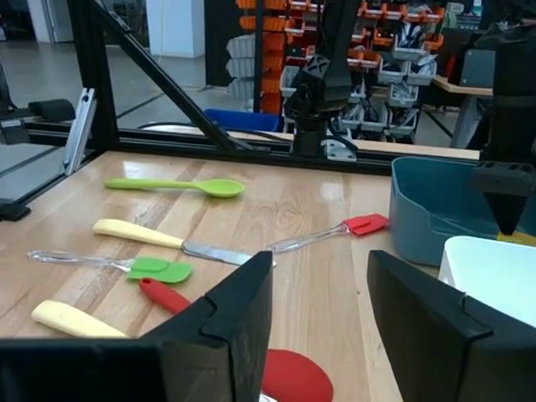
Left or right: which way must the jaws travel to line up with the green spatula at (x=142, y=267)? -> left
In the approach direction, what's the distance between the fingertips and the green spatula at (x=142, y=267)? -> 9 inches
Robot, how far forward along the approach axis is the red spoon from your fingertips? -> 4 inches
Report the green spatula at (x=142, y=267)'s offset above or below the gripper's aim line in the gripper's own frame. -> 5 inches down
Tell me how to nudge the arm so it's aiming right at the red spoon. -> 0 inches left, 6 inches down
